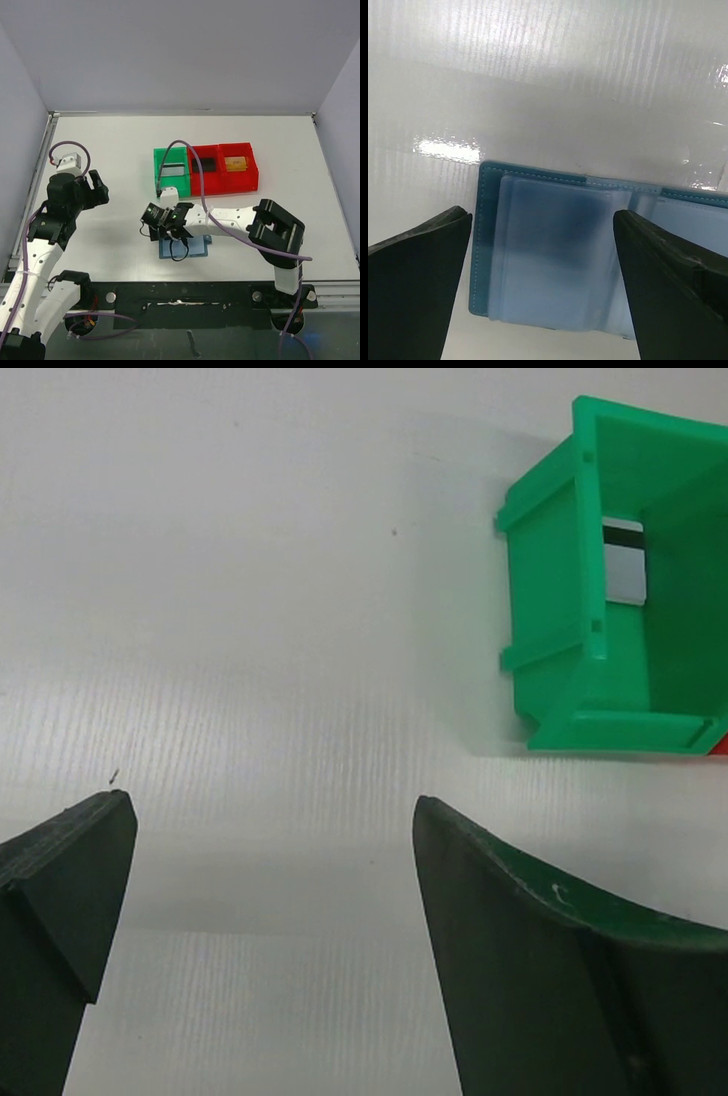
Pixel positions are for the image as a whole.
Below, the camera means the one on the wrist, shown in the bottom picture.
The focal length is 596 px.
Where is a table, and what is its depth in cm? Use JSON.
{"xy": [103, 596], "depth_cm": 30.9}
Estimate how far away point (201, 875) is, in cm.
30.3
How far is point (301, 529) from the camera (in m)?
0.340
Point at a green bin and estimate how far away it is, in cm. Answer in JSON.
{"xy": [550, 626], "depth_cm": 31.7}
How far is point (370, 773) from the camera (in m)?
0.331
